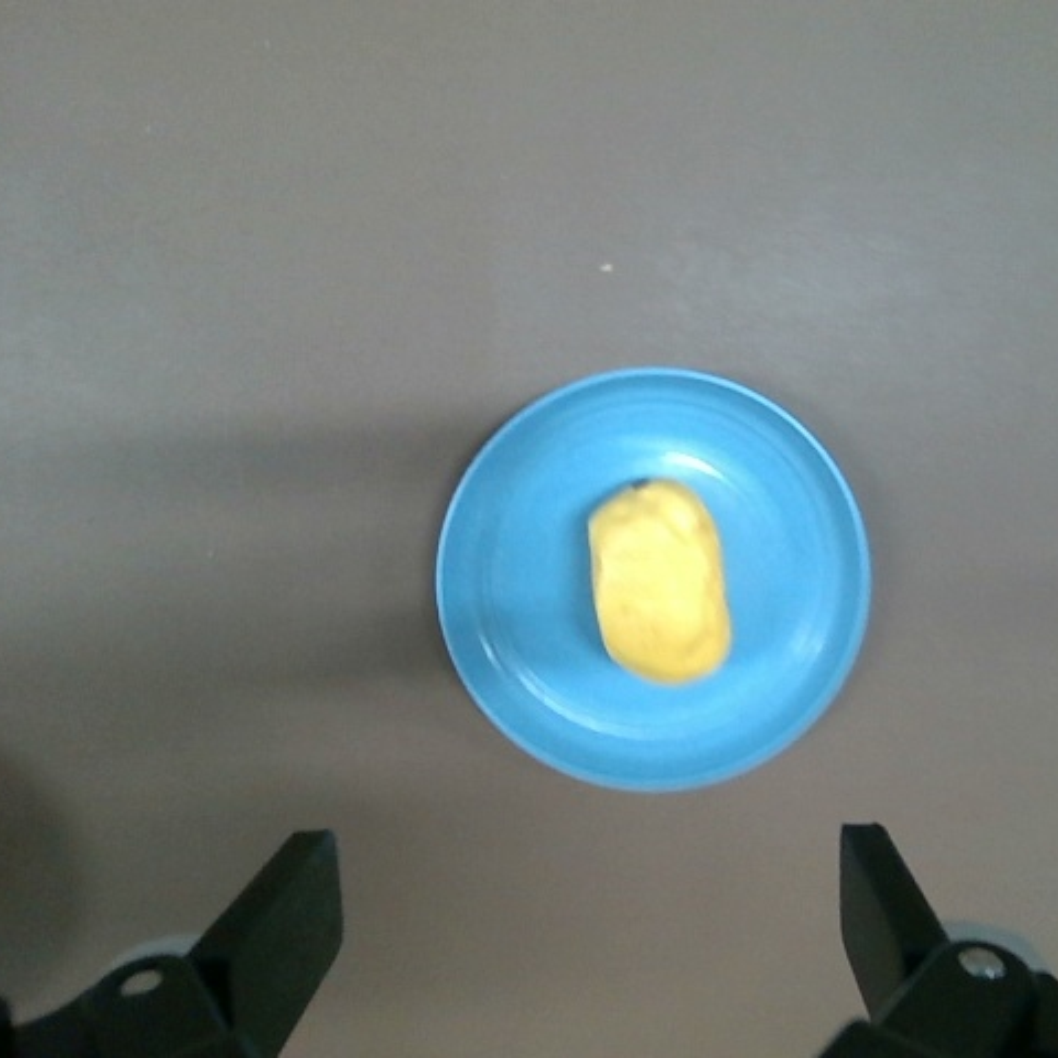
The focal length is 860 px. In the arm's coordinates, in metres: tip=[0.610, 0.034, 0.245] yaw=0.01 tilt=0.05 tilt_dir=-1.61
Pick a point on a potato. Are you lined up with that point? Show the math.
Potato: at (662, 583)
Going straight down, the gripper lands at: (617, 591)
Error right in the image ≈ 0.019 m
Error up in the image ≈ 0.004 m
Image right, in the arm's axes = (cos(yaw), sin(yaw)) = (cos(0.01), sin(0.01)) = (1.000, 0.010)
Image up, in the arm's axes = (-sin(yaw), cos(yaw)) = (-0.010, 1.000)
Move = error right × image right + error up × image up = 0.019 × (1.000, 0.010) + 0.004 × (-0.010, 1.000) = (0.019, 0.004) m
New position = tip + move = (0.610, 0.034) + (0.019, 0.004) = (0.629, 0.038) m
Length of the move = √(0.019² + 0.004²) = 0.019 m
Lined up (within 0.02 m)? 0.019 < 0.02, so yes
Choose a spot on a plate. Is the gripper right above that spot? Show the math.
Plate: at (514, 552)
Going straight down, the gripper lands at: (617, 591)
Error right in the image ≈ -0.049 m
Error up in the image ≈ 0.010 m
Image right, in the arm's axes = (cos(yaw), sin(yaw)) = (cos(0.01), sin(0.01)) = (1.000, 0.010)
Image up, in the arm's axes = (-sin(yaw), cos(yaw)) = (-0.010, 1.000)
Move = error right × image right + error up × image up = -0.049 × (1.000, 0.010) + 0.010 × (-0.010, 1.000) = (-0.049, 0.010) m
New position = tip + move = (0.610, 0.034) + (-0.049, 0.010) = (0.561, 0.044) m
Length of the move = √((-0.049)² + 0.010²) = 0.050 m
Lined up (within 0.02 m)? 0.050 ≥ 0.02, so no
